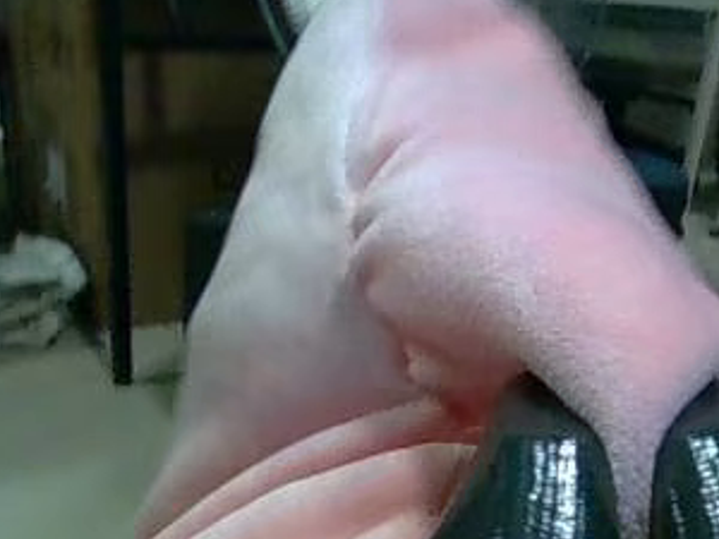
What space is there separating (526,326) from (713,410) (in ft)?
0.062

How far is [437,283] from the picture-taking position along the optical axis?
0.102 meters

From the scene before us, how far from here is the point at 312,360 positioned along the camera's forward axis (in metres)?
0.135

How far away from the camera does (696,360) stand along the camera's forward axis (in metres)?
0.082

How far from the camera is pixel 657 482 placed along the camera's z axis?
0.070 metres

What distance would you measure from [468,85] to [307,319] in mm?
53

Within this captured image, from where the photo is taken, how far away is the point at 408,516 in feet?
0.324

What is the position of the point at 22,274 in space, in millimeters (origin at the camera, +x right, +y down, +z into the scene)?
(-447, 9, 1426)

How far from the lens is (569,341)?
0.082 m

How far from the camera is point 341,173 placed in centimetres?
15.1

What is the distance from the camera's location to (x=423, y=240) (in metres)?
0.107

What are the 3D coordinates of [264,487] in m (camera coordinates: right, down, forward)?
(-0.012, 0.028, 0.126)

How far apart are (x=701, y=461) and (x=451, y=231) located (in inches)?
1.69

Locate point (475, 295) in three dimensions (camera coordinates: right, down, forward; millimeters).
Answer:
(11, 3, 95)

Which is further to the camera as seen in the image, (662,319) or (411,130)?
(411,130)

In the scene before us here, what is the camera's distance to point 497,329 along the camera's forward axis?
0.296ft

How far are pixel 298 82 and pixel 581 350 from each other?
4.87 inches

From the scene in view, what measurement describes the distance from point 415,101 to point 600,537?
105mm
